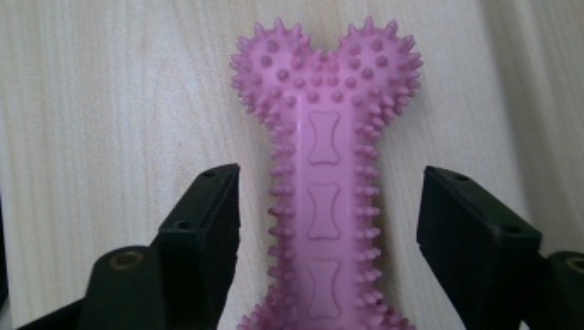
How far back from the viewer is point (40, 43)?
0.145 metres

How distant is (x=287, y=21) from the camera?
141 mm

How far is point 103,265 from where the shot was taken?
6.4 centimetres

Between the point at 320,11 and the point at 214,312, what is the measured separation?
4.44 inches

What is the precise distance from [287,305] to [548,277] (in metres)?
0.062

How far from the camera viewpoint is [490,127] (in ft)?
0.431

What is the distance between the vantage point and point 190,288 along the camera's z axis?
0.070 metres

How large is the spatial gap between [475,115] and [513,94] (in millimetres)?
16

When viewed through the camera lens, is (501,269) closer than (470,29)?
Yes

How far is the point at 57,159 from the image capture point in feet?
0.456

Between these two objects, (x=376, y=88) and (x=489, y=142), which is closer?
(x=376, y=88)

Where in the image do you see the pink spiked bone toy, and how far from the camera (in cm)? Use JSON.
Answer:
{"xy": [325, 190], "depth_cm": 10.5}

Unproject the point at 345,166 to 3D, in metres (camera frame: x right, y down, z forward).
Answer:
(0.015, 0.000, 0.107)

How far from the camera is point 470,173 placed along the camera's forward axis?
130mm

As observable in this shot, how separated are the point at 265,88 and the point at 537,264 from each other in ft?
0.265

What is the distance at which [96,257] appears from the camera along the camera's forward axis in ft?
0.439

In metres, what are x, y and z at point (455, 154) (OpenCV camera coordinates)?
(0.058, -0.004, 0.131)

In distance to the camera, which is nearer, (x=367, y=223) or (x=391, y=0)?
(x=367, y=223)
